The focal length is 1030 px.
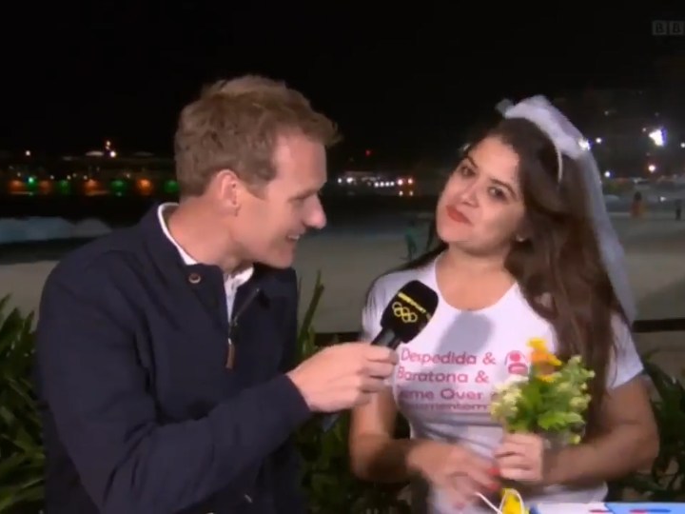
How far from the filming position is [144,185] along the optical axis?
40.3 meters

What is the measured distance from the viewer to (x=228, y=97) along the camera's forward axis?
1.39 m

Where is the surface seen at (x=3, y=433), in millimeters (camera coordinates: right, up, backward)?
(-933, -485, -2806)

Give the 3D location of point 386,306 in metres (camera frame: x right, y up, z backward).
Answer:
(0.07, -0.08, -1.74)

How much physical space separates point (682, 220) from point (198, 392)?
1053 cm

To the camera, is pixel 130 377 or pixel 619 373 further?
pixel 619 373

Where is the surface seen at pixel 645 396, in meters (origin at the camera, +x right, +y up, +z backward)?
(0.55, -0.25, -1.89)

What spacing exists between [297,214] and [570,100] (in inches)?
56.8

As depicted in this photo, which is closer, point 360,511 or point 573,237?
point 573,237

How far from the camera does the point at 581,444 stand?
5.84 ft

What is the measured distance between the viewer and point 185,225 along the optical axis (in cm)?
145

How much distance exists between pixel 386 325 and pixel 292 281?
9.1 inches

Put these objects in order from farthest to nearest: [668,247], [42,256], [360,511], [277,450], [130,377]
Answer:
[42,256] → [668,247] → [360,511] → [277,450] → [130,377]

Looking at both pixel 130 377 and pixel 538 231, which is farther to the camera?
pixel 538 231

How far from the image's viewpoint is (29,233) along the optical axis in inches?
1069

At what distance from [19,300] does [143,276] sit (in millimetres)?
11917

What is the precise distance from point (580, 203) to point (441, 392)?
43 centimetres

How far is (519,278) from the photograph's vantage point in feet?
6.19

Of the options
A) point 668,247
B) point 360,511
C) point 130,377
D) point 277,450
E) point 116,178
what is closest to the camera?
point 130,377

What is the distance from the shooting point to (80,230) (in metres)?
29.2

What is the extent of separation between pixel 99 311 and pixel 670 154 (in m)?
6.43

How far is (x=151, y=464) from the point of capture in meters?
1.23

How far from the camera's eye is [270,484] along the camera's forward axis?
5.25 ft
